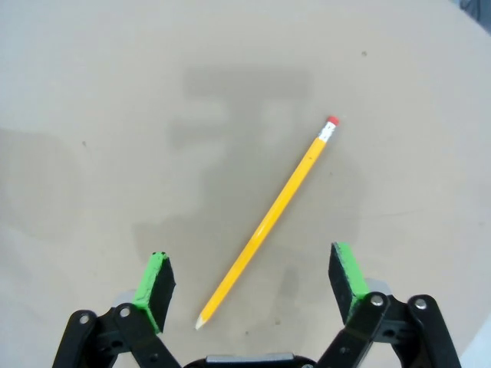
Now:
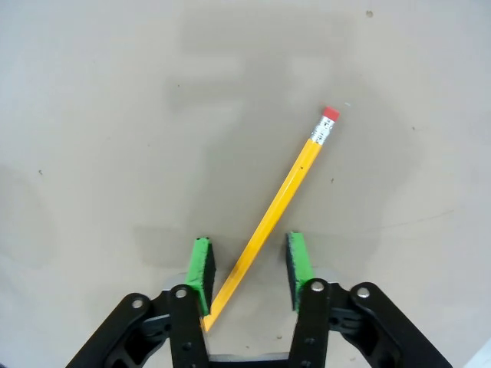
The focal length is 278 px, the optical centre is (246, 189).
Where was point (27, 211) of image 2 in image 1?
[56, 179]
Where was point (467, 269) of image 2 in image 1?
[442, 266]
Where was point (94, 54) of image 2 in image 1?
[159, 50]
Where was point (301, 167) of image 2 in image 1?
[310, 158]
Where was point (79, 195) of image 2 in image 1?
[118, 167]
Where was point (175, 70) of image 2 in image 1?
[223, 74]
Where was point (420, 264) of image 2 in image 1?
[400, 255]
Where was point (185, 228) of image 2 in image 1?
[211, 204]
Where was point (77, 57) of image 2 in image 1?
[143, 50]
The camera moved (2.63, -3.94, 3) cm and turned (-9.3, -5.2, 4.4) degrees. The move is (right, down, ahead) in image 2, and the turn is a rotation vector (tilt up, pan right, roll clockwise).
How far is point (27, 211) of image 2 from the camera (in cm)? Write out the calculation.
Same point in image 1: (56, 179)
Lens distortion: too large to triangulate
Depth: about 14.4 cm
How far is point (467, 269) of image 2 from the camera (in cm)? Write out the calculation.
Same point in image 1: (442, 266)
Lens distortion: too large to triangulate
Depth: about 16.3 cm
